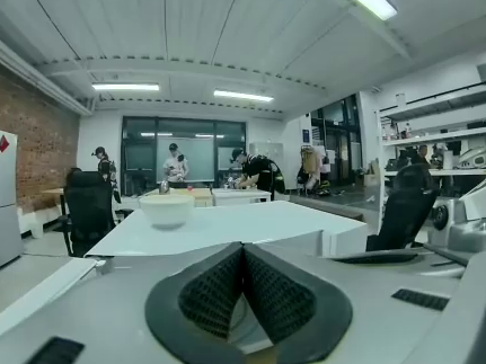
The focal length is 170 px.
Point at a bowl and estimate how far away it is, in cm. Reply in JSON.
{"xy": [167, 205], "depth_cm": 27.0}
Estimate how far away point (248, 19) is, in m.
1.72
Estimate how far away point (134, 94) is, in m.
3.44
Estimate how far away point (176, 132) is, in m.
4.41
